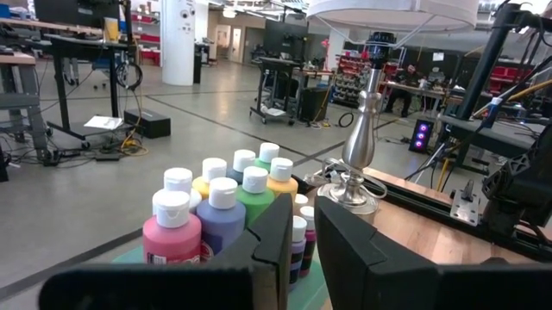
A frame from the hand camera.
Do the fingers need to come up or go down in the wrist cam's view to aim at the bottles?
down
Lateral offset direction of the bottles relative to the TCP: left or right?
left
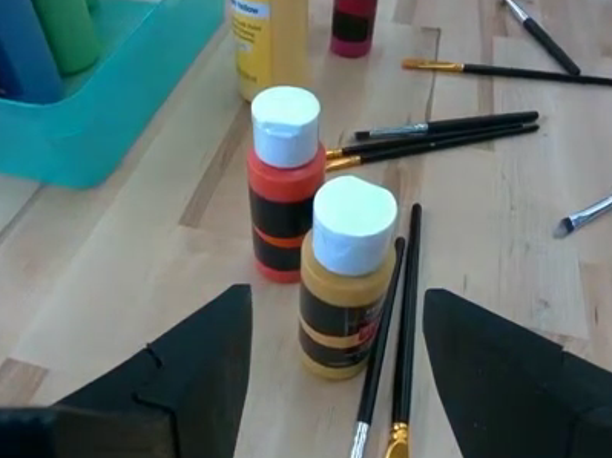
Lateral offset direction of the red bottle at (282, 183) relative to the TCP: left or right?
left
